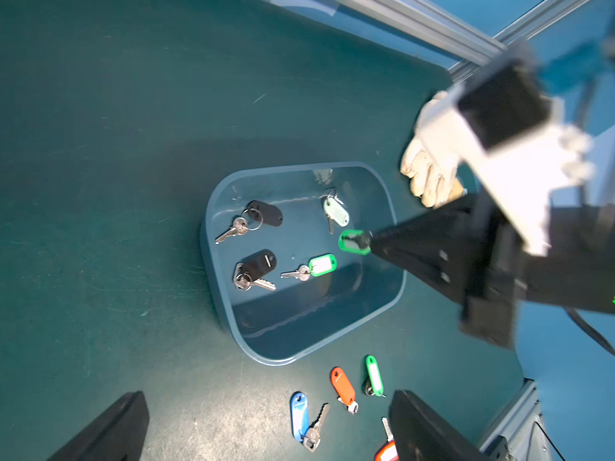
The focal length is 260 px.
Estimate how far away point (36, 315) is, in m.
0.197
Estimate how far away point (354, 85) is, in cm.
42.1
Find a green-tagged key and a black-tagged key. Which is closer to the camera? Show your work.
Green-tagged key: pixel (374, 385), depth: about 34.8 cm
Black-tagged key: pixel (259, 263), depth: about 28.8 cm
Depths: 28.8 < 34.8
Closer: black-tagged key
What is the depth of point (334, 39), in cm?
41.3
